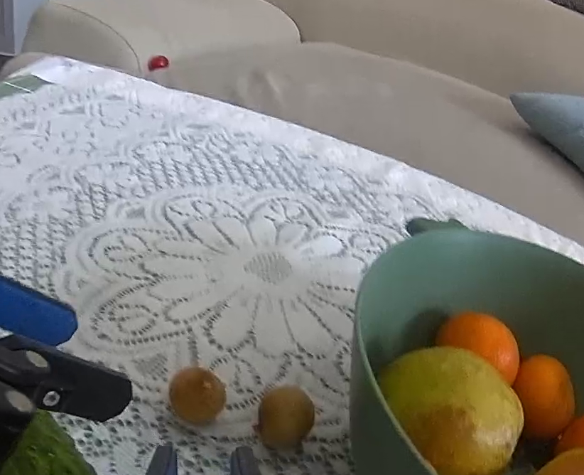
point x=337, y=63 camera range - 91.9 cm.
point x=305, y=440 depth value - 23.2 cm.
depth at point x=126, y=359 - 25.4 cm.
